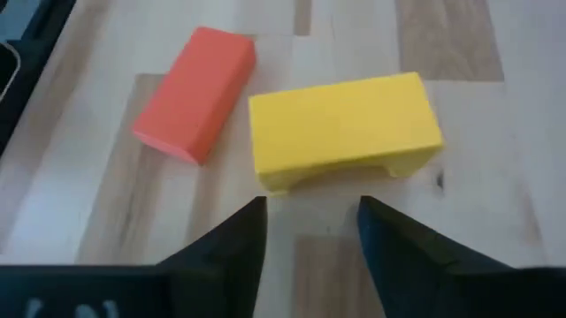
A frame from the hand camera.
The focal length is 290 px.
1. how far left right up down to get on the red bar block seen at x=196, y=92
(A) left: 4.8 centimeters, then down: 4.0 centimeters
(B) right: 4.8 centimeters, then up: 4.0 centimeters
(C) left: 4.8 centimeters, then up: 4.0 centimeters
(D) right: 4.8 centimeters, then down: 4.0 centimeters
C
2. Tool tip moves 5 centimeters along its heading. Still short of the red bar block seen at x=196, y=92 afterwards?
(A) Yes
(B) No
B
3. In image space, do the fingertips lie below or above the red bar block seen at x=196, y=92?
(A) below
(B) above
A
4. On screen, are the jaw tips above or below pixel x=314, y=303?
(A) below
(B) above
B
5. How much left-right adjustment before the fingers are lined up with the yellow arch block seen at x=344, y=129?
Right: 0.8 centimeters.
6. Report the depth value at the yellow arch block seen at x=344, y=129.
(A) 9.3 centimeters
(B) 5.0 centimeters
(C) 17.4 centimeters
A
